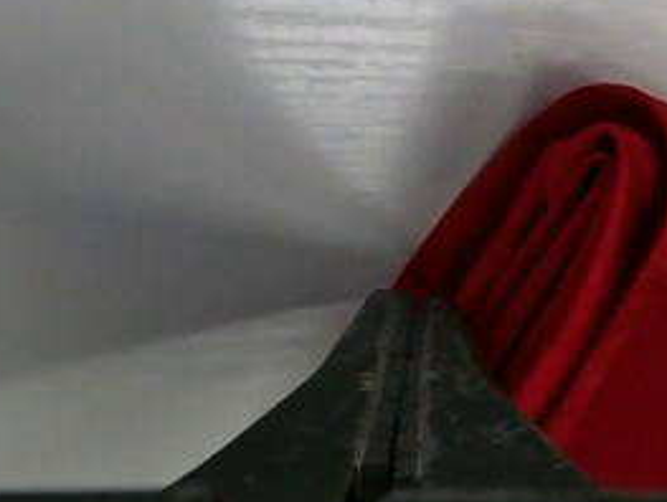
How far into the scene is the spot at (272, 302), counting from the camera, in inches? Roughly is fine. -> 6
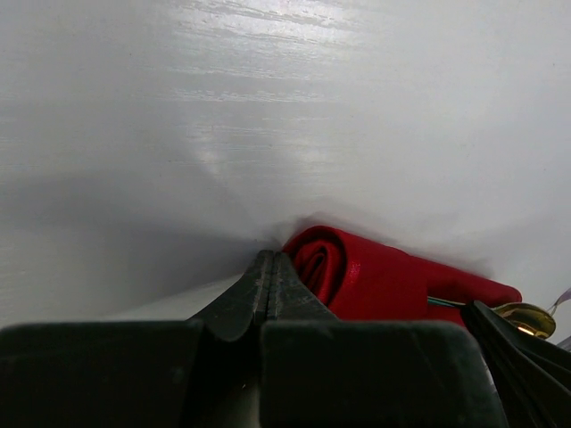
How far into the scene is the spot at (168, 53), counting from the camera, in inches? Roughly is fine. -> 4
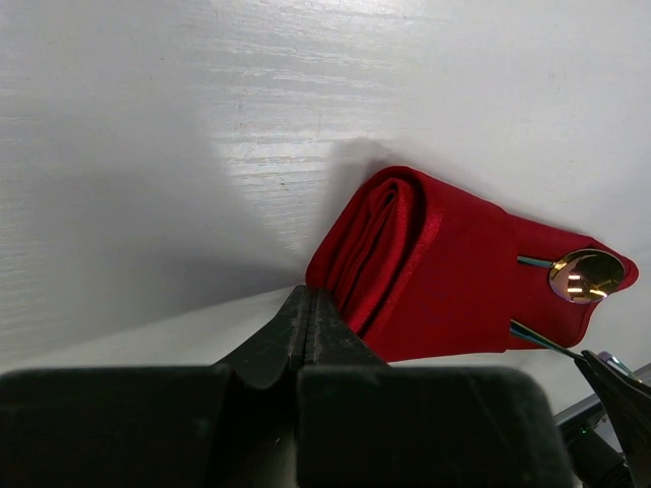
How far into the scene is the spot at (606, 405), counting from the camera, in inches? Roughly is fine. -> 11
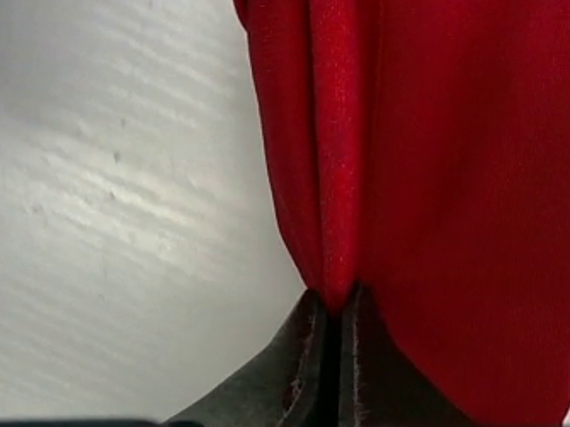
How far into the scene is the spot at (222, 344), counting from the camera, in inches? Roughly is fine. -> 7
